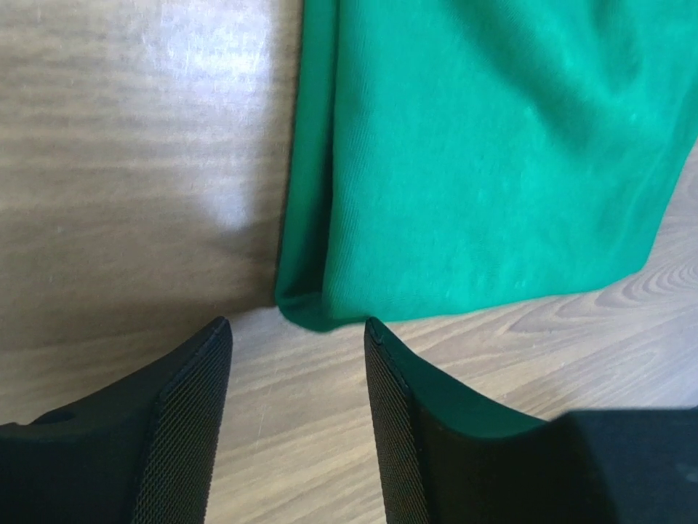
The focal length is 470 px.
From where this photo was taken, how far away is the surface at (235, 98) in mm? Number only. 129
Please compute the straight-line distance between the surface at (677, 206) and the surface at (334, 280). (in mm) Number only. 303
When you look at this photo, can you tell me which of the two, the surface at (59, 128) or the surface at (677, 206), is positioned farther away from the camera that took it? surface at (677, 206)
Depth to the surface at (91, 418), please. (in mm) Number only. 69
